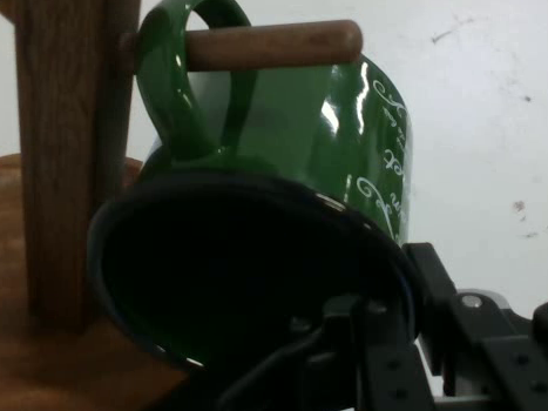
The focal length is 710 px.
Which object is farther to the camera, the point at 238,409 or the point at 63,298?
the point at 63,298

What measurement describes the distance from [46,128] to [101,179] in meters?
0.02

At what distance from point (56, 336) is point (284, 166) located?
0.399 feet

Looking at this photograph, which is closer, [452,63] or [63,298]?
[63,298]

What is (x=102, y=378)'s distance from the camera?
0.779ft

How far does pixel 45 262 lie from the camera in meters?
0.22

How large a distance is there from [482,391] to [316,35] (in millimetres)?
80

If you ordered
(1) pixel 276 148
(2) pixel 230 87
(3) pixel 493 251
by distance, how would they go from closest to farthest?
(1) pixel 276 148 < (2) pixel 230 87 < (3) pixel 493 251

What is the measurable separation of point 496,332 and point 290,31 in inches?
3.00

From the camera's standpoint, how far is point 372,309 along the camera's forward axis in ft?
0.50

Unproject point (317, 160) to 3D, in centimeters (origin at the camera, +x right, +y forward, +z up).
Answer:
(1.0, 16.8, 1.1)

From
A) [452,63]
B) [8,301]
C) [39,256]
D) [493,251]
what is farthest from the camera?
[452,63]

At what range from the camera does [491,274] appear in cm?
35.1

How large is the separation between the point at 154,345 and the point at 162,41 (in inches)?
3.51

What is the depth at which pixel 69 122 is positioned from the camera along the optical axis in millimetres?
176

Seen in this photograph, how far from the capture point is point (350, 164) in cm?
17.5

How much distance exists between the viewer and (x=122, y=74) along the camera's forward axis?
0.17 meters

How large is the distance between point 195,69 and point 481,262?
0.23 metres

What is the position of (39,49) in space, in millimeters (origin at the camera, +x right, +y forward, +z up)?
(-53, 161, 35)

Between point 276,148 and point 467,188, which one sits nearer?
point 276,148

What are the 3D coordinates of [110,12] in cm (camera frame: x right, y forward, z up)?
(-3.5, 15.4, 4.2)

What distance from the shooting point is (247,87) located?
18.8cm

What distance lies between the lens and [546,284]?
356 mm
